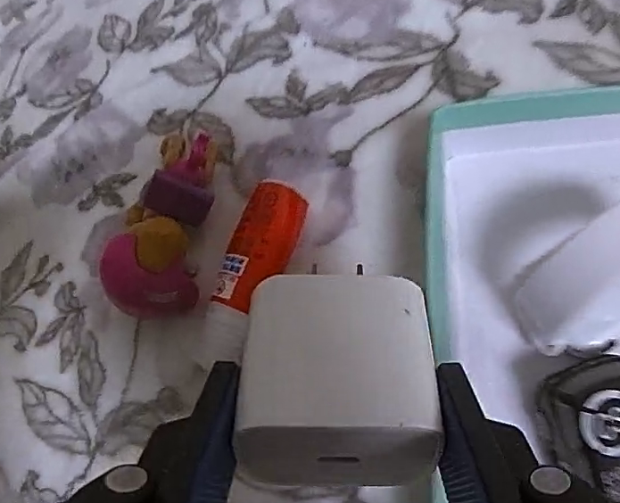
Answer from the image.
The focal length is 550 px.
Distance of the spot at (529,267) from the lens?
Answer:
0.185 m.
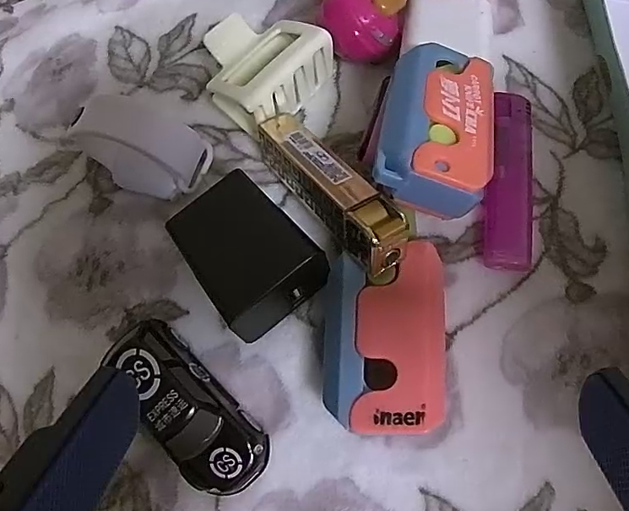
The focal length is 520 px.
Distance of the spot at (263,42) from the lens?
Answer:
0.221 m.
